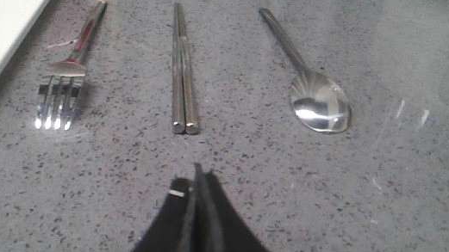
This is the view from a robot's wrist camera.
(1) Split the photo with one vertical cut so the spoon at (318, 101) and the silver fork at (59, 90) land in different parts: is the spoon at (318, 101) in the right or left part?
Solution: Right
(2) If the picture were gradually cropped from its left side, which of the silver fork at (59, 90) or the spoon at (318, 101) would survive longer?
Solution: The spoon
